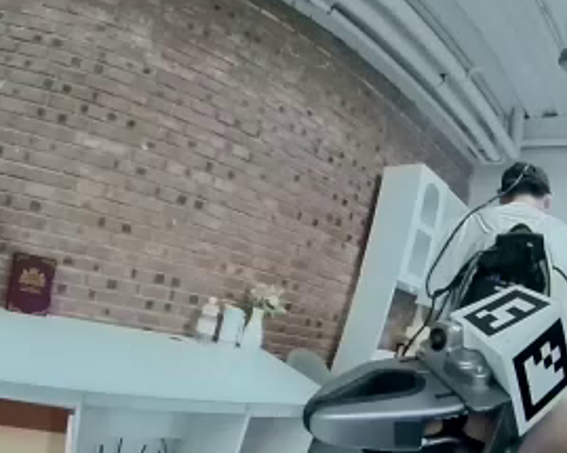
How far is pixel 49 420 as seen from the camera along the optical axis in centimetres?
58.8

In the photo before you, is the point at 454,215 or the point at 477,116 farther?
the point at 477,116

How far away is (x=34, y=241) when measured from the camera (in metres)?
0.972

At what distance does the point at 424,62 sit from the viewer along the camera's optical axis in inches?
77.23

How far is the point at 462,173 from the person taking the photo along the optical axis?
113.90 inches

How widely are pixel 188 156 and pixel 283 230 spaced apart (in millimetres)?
599

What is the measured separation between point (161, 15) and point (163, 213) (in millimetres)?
899

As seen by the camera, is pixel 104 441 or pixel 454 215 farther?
pixel 454 215

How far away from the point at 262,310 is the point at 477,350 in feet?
4.172

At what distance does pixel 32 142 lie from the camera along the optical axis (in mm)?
984

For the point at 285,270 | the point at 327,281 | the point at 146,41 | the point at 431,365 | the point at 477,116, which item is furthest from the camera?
the point at 477,116

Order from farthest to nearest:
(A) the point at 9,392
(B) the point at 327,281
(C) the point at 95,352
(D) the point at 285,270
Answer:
(B) the point at 327,281
(D) the point at 285,270
(C) the point at 95,352
(A) the point at 9,392

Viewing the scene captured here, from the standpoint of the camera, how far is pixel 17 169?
948 mm

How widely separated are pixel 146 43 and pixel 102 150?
52.2cm

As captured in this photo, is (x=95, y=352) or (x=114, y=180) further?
(x=114, y=180)

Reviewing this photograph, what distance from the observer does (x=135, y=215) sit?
121.9cm

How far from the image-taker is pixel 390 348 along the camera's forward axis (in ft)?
7.101

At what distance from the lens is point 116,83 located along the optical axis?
1186 mm

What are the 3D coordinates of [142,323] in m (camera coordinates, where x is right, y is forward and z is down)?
(-0.593, 1.215, 0.398)

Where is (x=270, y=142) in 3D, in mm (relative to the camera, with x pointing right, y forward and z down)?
(-55, 1626, -417)

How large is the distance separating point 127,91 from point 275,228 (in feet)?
3.011

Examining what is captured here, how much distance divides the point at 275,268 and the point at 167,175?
2.295ft

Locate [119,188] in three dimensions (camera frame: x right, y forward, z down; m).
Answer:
(-0.638, 1.181, -0.176)
